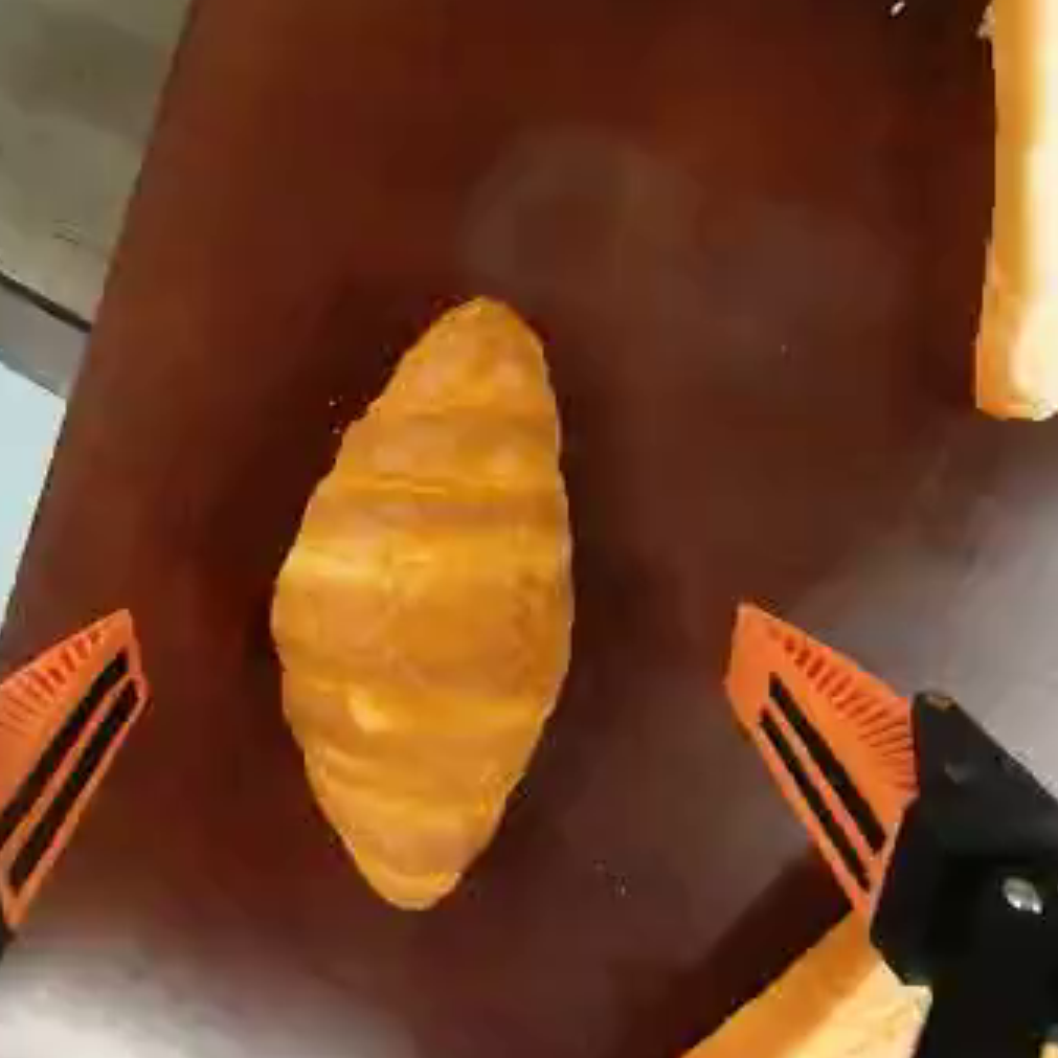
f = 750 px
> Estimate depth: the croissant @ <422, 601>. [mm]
It's roughly 151 mm from the lens.
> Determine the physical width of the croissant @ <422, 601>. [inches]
I'd put it at 2.5 in.
